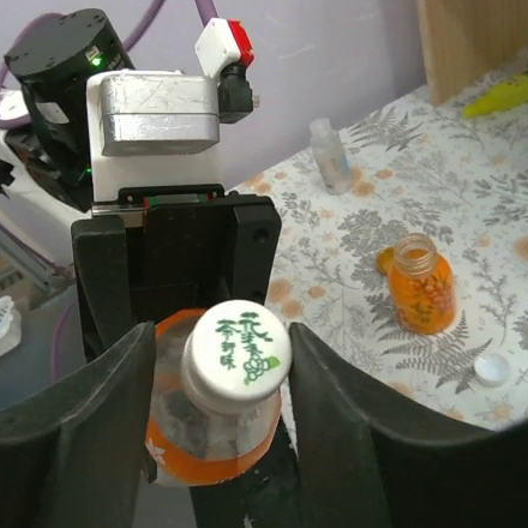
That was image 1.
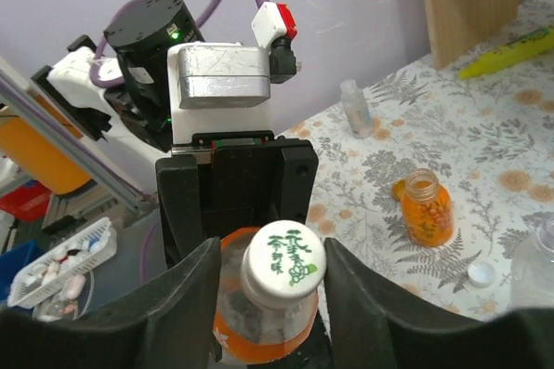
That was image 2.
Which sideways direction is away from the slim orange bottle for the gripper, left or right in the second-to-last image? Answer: Left.
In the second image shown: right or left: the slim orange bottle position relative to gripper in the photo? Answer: Right.
